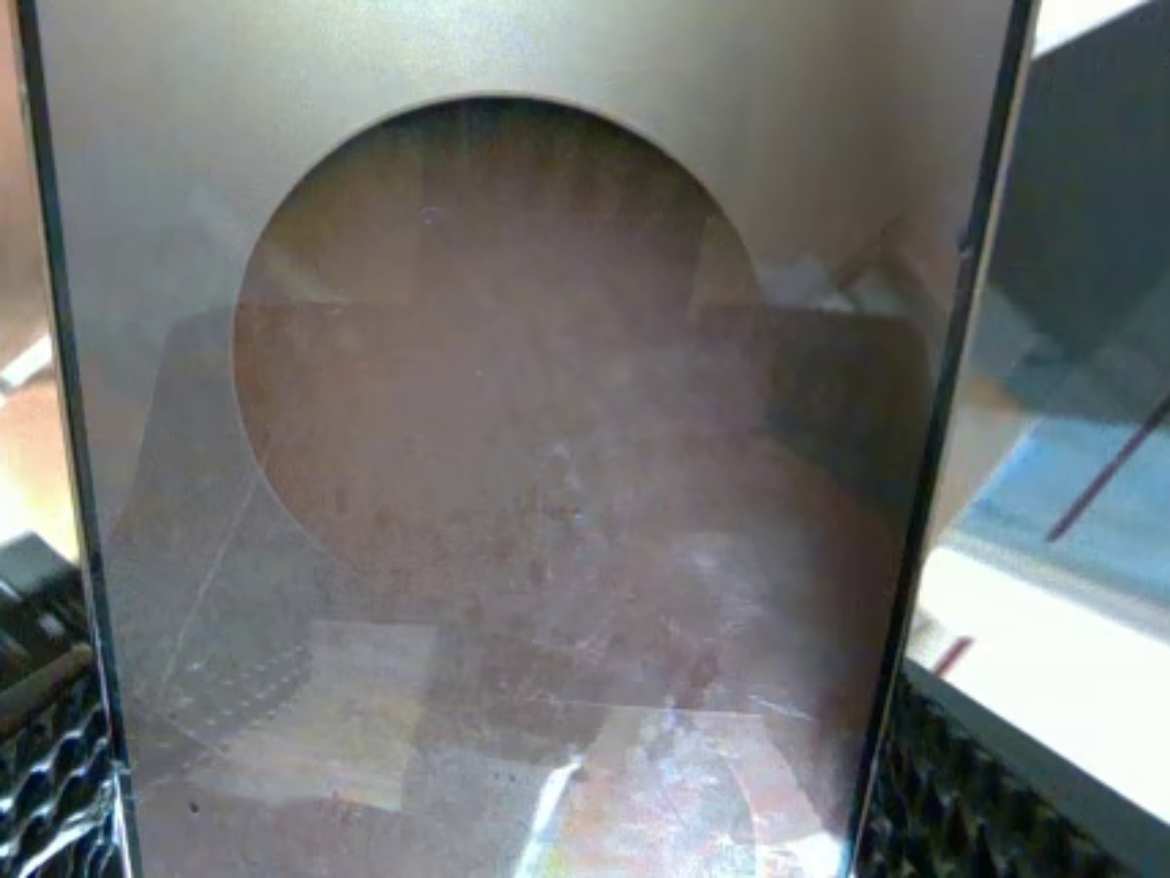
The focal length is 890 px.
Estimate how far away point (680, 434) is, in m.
0.080
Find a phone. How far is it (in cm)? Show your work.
Location: (522, 170)
Edge pixels: (64, 385), (950, 385)
Size in the image = 950 − 64 = 886 px
Real size ≈ 7.9 cm
Depth = focal length × real size / size in the image = 890 × 7.9 / 886 = 7.9 cm
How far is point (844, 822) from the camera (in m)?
0.094
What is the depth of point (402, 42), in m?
0.070
